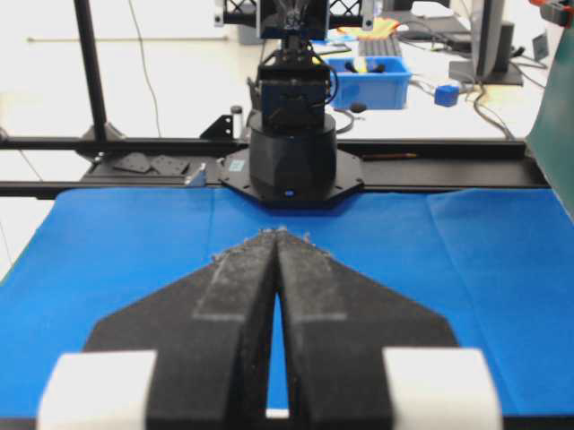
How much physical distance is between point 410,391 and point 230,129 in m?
0.924

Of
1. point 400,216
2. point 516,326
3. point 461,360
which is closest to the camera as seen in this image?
point 461,360

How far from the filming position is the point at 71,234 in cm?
72.1

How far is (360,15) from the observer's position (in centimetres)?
70.1

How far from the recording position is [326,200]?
2.542 ft

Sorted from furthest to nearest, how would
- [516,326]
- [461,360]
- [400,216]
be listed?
1. [400,216]
2. [516,326]
3. [461,360]

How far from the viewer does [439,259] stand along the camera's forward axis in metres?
0.682

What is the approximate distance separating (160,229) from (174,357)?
65.5 cm

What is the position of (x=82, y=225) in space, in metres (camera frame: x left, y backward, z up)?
(0.254, -0.740, -0.002)

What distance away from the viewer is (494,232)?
0.736m

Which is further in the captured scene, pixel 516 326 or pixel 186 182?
pixel 186 182

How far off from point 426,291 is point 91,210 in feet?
2.390

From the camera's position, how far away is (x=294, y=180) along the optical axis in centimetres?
79.5

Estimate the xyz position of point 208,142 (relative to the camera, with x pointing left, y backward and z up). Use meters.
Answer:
(0.122, -0.953, 0.132)

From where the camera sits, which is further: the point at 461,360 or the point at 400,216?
the point at 400,216

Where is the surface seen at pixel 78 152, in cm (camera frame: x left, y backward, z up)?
(33.9, -96.3, 11.7)

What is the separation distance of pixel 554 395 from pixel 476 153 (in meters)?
0.517

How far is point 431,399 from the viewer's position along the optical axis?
0.078 m

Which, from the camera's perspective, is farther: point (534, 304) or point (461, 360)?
point (534, 304)

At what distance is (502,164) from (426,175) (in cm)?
13.6

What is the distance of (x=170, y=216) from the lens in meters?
0.760

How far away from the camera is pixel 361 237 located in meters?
0.721

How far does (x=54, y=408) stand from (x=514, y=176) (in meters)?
0.887
